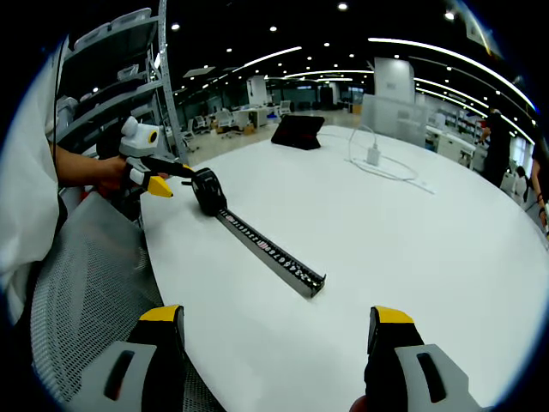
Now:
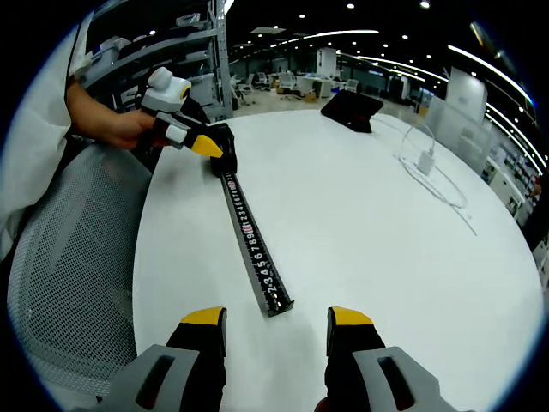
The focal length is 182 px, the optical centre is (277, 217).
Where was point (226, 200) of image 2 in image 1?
[230, 231]
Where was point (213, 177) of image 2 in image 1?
[206, 217]
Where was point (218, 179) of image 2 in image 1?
[213, 218]
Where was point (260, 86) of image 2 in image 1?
[200, 130]
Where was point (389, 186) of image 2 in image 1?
[351, 184]
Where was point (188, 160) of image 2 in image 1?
[173, 207]
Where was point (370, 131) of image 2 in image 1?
[319, 146]
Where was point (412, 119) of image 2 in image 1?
[349, 121]
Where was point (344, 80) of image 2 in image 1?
[277, 103]
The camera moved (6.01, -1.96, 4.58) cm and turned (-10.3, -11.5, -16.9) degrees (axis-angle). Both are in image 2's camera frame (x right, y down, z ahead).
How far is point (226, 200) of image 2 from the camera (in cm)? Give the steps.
Match in image 1: (230, 231)
Lens distortion: small
With the camera's turn undone = (230, 231) rotated by (10.3, 11.5, 16.9) degrees = (270, 190)
Shift in x = 270 - 226 = 44 px
Pixels from centre = 270 - 277 = -7 px
Depth = (focal length · move right - pixels from centre · move ahead) / shift = (182 · 6.01 - (-7) · 4.58) / 44 = (1093.82 - (-32.06)) / 44 = 1125.88 / 44 = 25.6 cm
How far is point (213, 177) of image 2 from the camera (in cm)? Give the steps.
Match in image 1: (206, 217)
Lens distortion: small
With the camera's turn undone = (206, 217) rotated by (10.3, 11.5, 16.9) degrees = (252, 170)
Shift in x = 252 - 213 = 39 px
Pixels from centre = 252 - 277 = -25 px
Depth = (focal length · move right - pixels from centre · move ahead) / shift = (182 · 6.01 - (-25) · 4.58) / 39 = (1093.82 - (-114.5)) / 39 = 1208.32 / 39 = 31.0 cm
